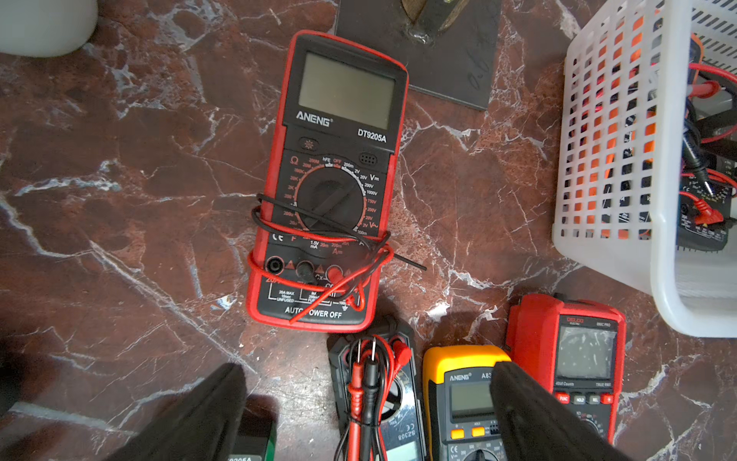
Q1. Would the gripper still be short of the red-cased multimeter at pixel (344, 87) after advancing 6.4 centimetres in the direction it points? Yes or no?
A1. Yes

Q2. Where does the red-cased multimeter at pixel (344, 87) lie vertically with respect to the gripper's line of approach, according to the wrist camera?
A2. Up 8.9 centimetres

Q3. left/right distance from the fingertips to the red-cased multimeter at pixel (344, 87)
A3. Left 1.5 centimetres

